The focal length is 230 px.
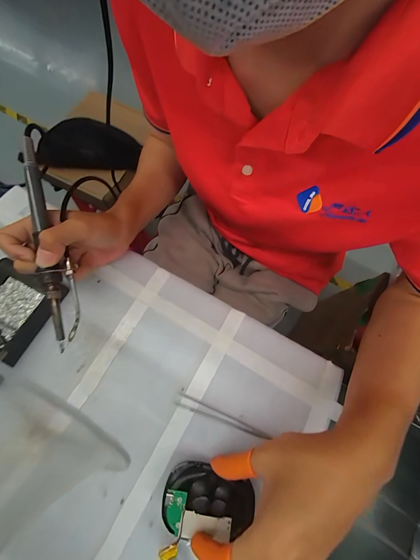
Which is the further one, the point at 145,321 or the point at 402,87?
the point at 145,321

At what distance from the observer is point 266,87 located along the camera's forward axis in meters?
0.176

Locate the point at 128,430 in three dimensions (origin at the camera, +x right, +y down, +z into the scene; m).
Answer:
(-0.089, 0.164, 0.248)

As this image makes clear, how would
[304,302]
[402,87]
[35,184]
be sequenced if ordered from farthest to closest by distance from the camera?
[304,302]
[35,184]
[402,87]

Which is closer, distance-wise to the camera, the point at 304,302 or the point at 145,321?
the point at 145,321

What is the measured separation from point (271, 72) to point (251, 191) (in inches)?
4.55

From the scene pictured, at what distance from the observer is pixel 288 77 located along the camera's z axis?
0.544 ft

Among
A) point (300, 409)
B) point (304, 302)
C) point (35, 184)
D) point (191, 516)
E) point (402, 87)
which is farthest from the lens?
point (304, 302)

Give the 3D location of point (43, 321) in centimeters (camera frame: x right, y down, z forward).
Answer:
(-19.7, 4.9, 27.0)

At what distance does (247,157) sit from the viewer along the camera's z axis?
0.234 meters

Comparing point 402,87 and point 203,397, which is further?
point 203,397

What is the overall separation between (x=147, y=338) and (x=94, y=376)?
71 mm

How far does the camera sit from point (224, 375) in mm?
266

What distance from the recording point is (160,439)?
24.4 cm

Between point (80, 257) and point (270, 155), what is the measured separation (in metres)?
0.238

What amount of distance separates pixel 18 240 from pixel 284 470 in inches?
12.26

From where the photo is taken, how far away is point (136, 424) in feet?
0.820

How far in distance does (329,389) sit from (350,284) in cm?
60.8

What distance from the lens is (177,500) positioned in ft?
0.678

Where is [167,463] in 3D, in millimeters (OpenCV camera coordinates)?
(-44, 191, 237)

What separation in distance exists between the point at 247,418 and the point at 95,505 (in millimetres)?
170

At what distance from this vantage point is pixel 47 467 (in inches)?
8.75

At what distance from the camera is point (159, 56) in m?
0.217
